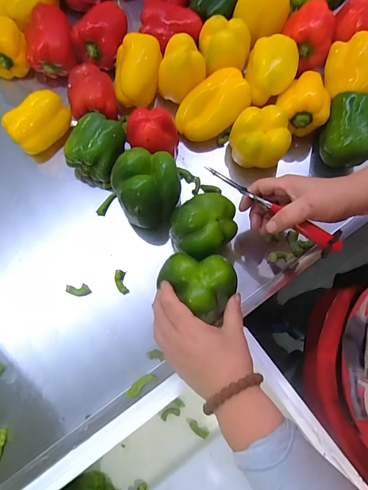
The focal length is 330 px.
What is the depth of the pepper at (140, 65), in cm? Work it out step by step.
Edge pixels: (141, 33), (130, 107)
Real size ≈ 11.9 cm
Size in the image = √((141 - 130)² + (107 - 33)²) = 75 px
Depth = focal length × real size / size in the image = 330 × 11.9 / 75 = 52.4 cm
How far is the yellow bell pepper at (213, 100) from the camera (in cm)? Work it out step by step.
Edge pixels: (180, 134), (241, 73)
Real size ≈ 13.7 cm
Size in the image = √((241 - 180)² + (134 - 73)²) = 86 px
Depth = focal length × real size / size in the image = 330 × 13.7 / 86 = 52.6 cm
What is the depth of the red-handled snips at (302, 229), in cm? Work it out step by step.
Edge pixels: (206, 168), (342, 242)
Real size ≈ 18.7 cm
Size in the image = √((342 - 206)² + (242 - 168)²) = 155 px
Depth = focal length × real size / size in the image = 330 × 18.7 / 155 = 39.8 cm
